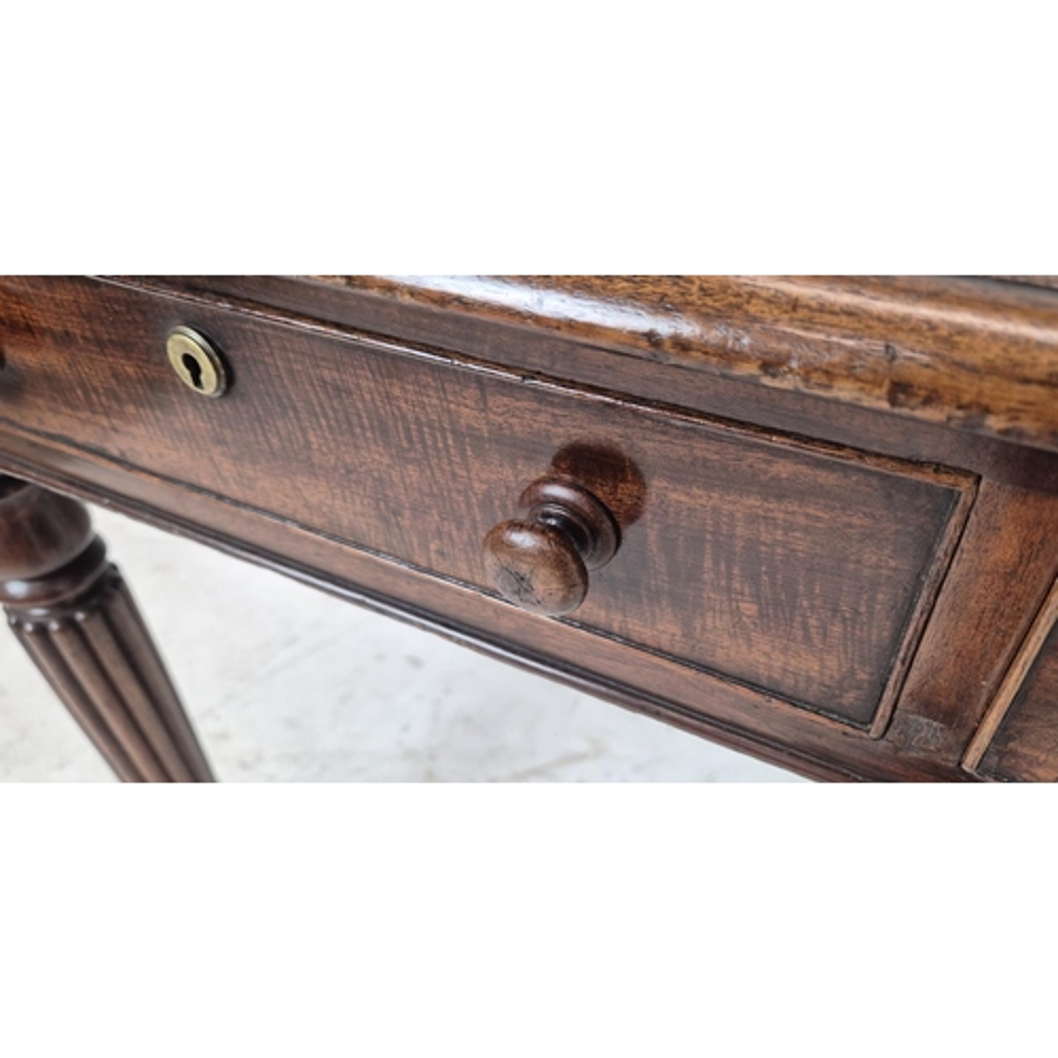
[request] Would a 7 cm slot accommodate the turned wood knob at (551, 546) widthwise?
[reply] yep
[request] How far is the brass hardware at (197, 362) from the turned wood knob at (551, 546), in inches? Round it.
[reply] Estimated: 7 in.
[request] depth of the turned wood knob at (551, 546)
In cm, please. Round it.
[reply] Its depth is about 49 cm.
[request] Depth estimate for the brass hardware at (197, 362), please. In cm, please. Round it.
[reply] It's roughly 56 cm from the lens.
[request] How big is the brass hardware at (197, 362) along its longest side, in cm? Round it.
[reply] 3 cm.
